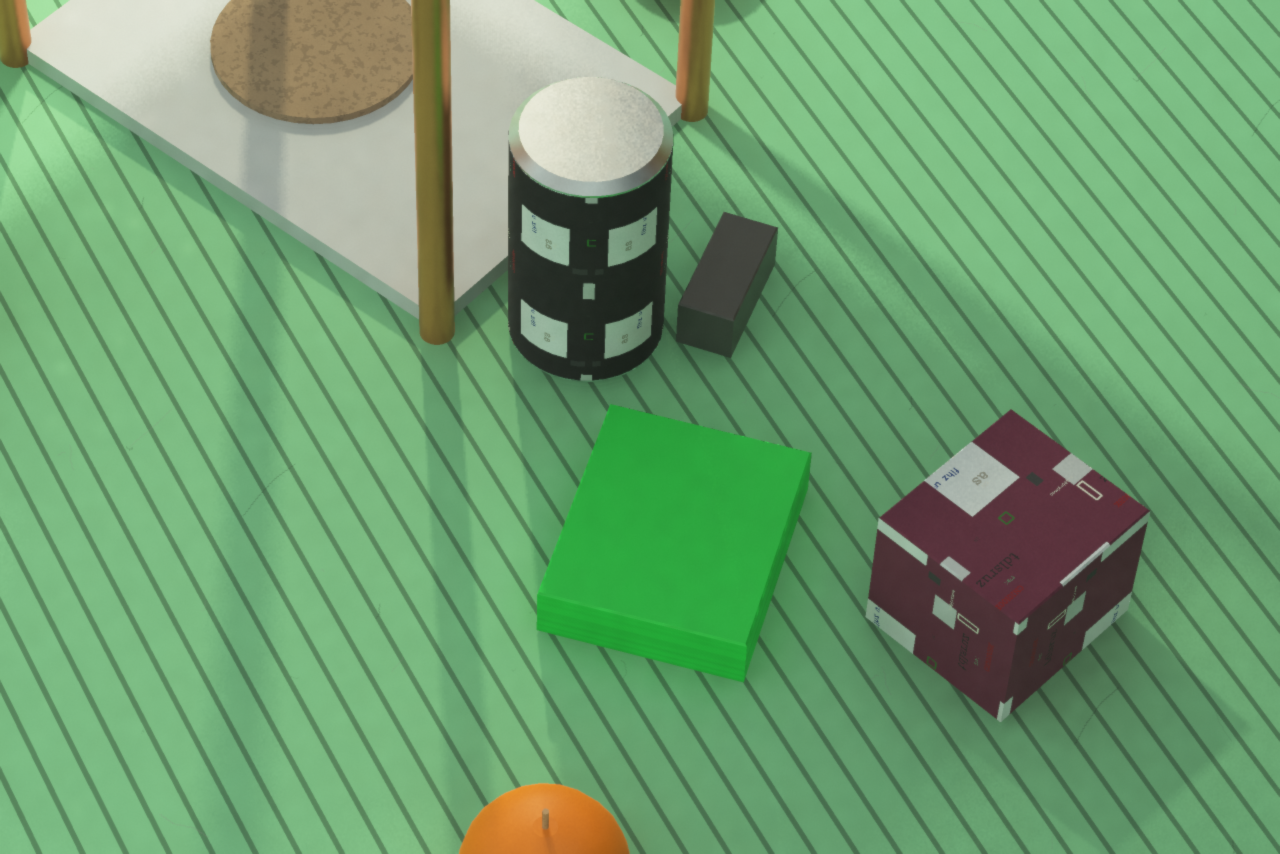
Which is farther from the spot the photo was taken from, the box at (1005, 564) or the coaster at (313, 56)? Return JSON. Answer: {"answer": "coaster"}
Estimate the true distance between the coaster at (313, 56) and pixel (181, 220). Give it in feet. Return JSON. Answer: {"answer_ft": 0.3}
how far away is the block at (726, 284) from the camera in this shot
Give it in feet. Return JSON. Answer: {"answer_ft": 5.0}
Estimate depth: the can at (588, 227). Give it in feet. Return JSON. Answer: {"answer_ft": 4.7}
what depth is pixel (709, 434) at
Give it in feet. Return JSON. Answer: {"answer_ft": 4.8}
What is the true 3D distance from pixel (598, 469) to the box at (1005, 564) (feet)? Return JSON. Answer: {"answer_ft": 0.6}
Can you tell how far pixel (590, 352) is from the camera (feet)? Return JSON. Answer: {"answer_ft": 4.9}
